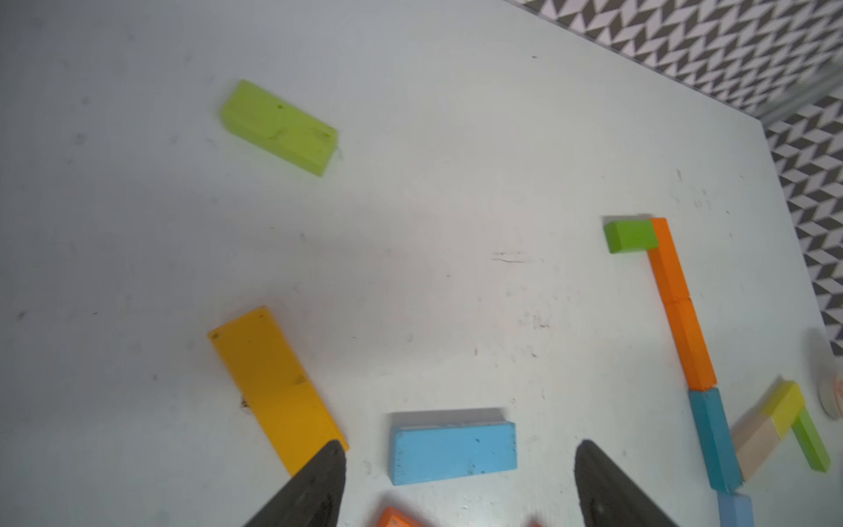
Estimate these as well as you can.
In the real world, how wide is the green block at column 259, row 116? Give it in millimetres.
The green block at column 259, row 116: about 33 millimetres.
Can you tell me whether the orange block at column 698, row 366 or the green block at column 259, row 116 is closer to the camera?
The green block.
